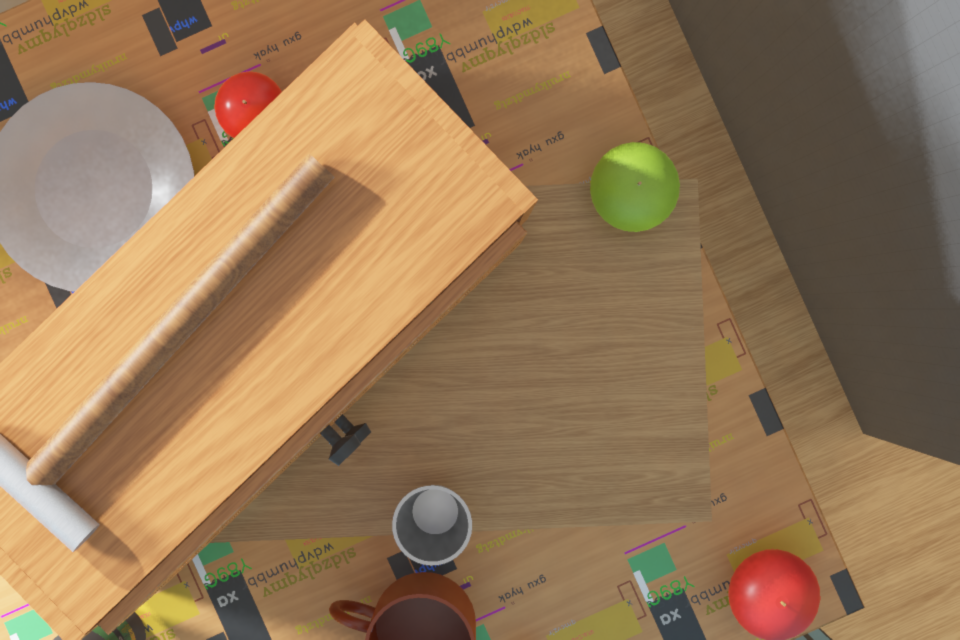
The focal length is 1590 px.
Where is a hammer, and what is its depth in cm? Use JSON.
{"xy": [148, 360], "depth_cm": 112.4}
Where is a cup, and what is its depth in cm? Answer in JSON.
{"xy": [432, 525], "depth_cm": 139.8}
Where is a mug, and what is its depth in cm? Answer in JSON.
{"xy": [413, 611], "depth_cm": 140.0}
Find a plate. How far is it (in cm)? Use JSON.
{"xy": [84, 178], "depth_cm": 139.6}
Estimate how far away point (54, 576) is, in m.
1.150
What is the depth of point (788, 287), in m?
2.290
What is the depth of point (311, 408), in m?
1.150
